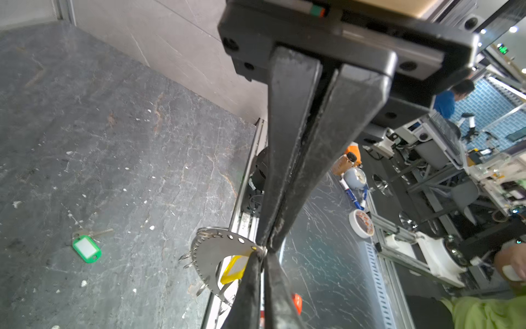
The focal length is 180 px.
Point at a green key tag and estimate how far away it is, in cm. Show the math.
Location: (85, 246)
Opposite edges: (78, 238), (96, 260)
Size in pixels = √((96 − 78)² + (260 − 238)²) = 28 px
Real size ≈ 4.7 cm
Distance = focal length × real size / size in pixels = 180 × 4.7 / 28 = 30.2 cm
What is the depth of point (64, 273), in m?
0.281
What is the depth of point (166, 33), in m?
0.629
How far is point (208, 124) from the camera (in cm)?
61.5
